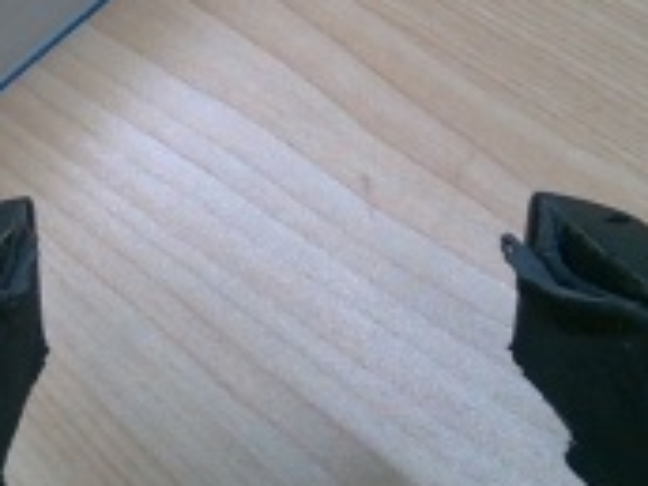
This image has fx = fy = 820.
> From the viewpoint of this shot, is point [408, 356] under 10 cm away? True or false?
False.
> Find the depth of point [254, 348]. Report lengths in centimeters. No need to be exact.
14 cm.
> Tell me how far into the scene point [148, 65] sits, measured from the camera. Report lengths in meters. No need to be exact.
0.16 m.
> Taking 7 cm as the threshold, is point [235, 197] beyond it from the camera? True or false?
True.
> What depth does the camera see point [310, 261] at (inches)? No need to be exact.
6 in.
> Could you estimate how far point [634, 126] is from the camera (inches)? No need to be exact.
7 in.
